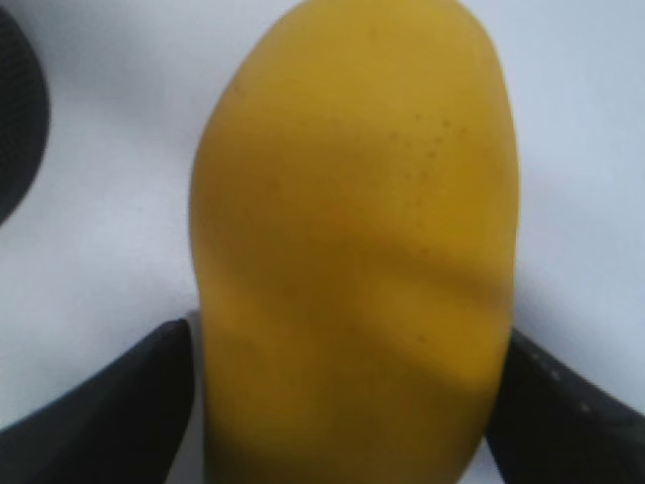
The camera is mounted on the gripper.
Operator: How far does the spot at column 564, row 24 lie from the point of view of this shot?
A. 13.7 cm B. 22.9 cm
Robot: A
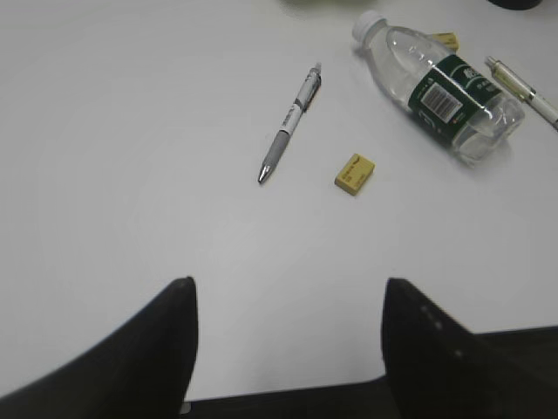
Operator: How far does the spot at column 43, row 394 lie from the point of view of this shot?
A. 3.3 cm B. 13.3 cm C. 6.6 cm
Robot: C
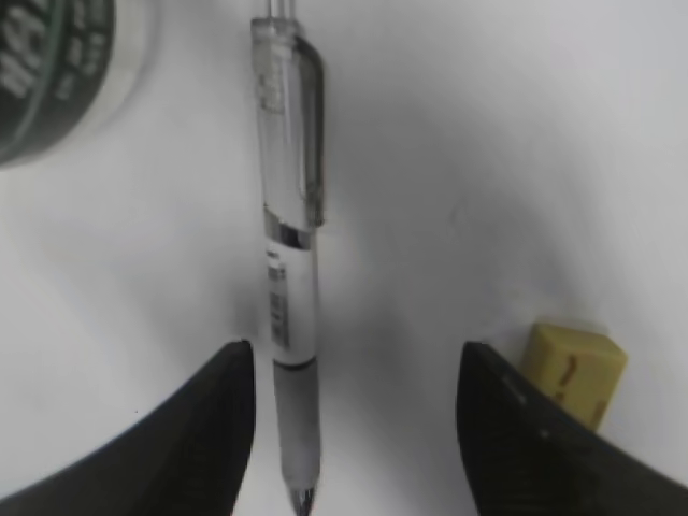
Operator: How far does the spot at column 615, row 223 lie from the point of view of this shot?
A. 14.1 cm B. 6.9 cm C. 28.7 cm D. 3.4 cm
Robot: A
